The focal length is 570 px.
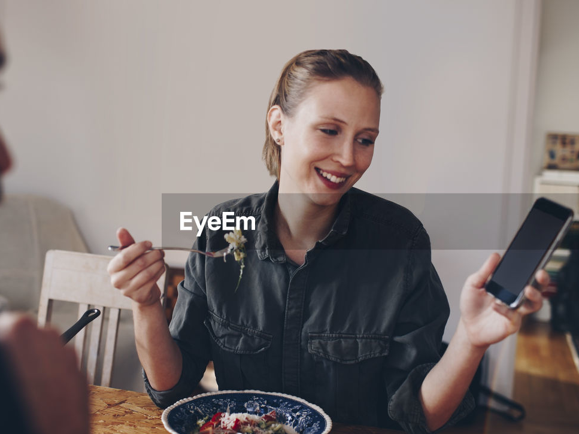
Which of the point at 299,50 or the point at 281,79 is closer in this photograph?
the point at 281,79

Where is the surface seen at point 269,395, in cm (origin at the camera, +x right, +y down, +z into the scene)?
(-3, 31, 99)

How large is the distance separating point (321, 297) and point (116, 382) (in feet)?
4.81

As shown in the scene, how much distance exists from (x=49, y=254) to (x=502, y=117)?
6.00ft

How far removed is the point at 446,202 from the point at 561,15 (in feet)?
9.52

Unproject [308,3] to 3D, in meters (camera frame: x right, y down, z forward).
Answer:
(0.08, -0.93, 2.51)

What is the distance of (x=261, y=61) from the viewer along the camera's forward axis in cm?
258

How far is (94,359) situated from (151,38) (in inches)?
67.9

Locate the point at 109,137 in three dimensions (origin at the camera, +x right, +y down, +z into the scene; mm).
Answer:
(-869, -385, 2753)

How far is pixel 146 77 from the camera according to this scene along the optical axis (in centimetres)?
269

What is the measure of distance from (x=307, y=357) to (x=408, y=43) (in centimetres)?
167

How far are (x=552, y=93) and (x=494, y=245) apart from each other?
2651 mm

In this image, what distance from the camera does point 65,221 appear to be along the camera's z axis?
2757mm

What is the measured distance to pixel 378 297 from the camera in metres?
1.19

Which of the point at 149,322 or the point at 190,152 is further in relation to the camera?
the point at 190,152

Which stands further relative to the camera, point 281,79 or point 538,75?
point 538,75

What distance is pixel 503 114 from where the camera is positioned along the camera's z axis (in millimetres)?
2383

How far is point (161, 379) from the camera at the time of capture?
1060 mm

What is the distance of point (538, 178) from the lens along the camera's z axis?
438 centimetres

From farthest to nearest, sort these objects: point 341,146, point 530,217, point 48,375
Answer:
1. point 341,146
2. point 530,217
3. point 48,375

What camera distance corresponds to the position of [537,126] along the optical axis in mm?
4578

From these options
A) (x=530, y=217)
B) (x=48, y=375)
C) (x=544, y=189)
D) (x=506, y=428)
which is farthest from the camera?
(x=544, y=189)

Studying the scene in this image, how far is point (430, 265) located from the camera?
1.19m
